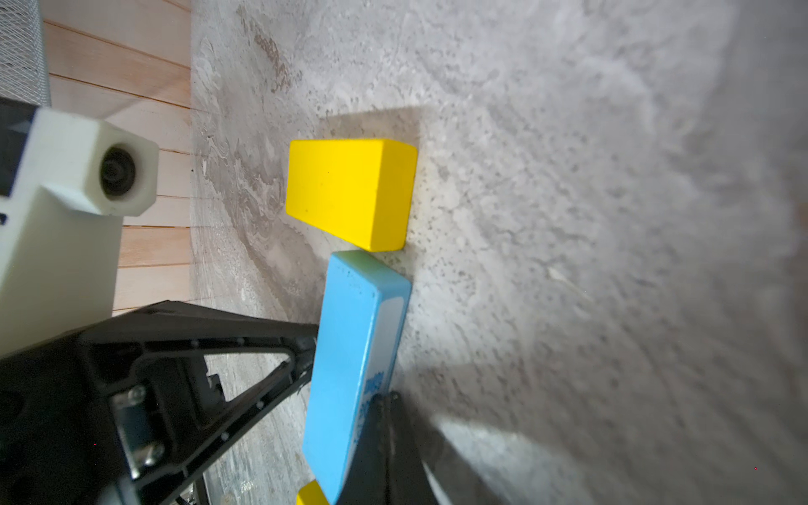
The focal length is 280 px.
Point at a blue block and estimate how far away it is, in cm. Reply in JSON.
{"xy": [366, 299], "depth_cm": 8.1}
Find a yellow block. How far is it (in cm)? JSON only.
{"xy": [349, 188], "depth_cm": 8.7}
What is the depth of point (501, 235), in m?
0.068
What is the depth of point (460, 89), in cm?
7.4
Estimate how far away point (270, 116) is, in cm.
17.4
